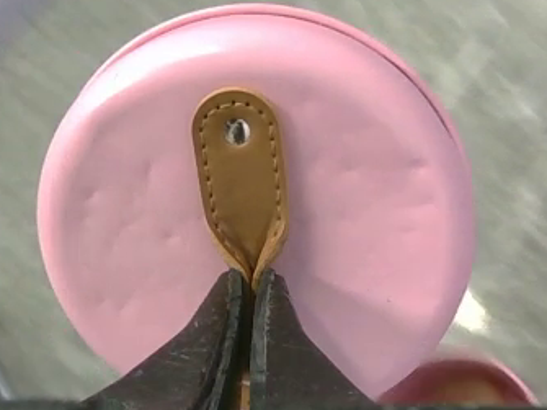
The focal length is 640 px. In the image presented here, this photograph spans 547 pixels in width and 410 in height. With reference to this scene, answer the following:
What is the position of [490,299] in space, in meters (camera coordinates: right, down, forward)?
(0.167, 0.073, 0.493)

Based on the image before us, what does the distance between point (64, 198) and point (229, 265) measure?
0.042 m

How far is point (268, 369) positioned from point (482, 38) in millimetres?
539

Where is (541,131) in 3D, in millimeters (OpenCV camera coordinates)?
(218, -60, 522)

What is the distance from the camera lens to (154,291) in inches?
6.24

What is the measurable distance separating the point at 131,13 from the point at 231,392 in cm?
71.0

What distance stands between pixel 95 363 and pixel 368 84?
1.744 ft

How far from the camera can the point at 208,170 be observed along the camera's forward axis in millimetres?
141

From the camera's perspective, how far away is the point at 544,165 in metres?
0.512

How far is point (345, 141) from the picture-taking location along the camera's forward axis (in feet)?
0.445

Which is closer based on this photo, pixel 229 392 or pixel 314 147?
pixel 229 392

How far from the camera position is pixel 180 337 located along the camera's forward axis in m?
0.103

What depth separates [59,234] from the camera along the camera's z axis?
0.154m

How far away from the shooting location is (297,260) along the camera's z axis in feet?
0.481

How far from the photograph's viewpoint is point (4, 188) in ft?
2.338

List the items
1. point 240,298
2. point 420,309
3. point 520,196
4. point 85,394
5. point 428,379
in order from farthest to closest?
point 85,394 > point 520,196 > point 428,379 > point 420,309 > point 240,298

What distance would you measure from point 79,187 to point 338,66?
0.066m

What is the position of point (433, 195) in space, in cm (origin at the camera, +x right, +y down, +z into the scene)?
(3.4, -0.2, 13.7)

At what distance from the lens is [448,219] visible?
139mm

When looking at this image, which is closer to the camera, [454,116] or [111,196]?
[111,196]

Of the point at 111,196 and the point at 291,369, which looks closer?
the point at 291,369

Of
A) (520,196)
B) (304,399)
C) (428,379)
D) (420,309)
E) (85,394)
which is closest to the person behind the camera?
(304,399)

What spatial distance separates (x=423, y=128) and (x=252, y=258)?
48mm
